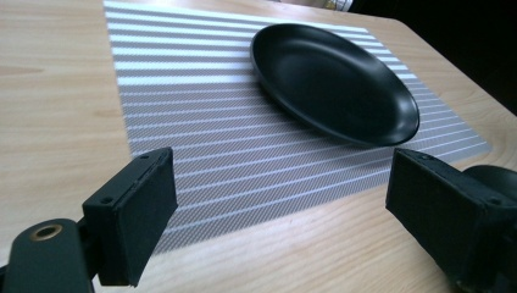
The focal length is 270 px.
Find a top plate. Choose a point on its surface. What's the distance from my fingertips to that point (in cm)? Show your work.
Where the fingertips would meet: at (281, 164), depth ≈ 11.4 cm
Top plate: at (329, 82), depth ≈ 33.2 cm
Forward = object depth - fingertip depth = 33.2 - 11.4 = 21.8 cm
Right of the fingertips ≈ 8.0 cm
Down from the fingertips ≈ -8.8 cm
Distance = √(forward² + right² + down²) = √(21.8² + 8.0² + (-8.8)²) = 24.8 cm
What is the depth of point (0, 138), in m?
0.17
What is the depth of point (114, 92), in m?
0.23
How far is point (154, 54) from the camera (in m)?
0.27
